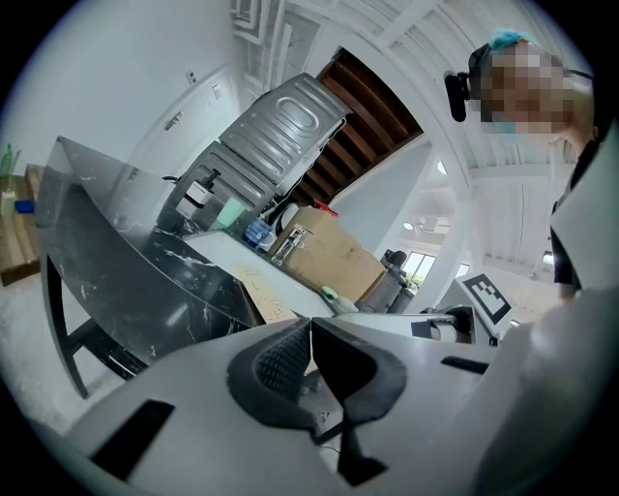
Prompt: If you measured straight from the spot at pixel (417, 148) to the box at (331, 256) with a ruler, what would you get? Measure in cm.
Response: about 178 centimetres

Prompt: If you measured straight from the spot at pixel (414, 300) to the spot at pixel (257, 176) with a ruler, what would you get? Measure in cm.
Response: about 177 centimetres

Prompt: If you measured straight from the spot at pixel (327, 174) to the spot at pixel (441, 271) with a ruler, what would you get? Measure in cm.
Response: about 195 centimetres

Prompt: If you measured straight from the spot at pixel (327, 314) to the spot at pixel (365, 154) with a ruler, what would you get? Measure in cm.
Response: about 192 centimetres

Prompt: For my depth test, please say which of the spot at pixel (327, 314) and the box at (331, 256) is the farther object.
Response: the box at (331, 256)

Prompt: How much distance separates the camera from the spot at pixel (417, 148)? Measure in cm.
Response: about 129 centimetres

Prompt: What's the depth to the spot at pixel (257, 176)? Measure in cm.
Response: about 75 centimetres

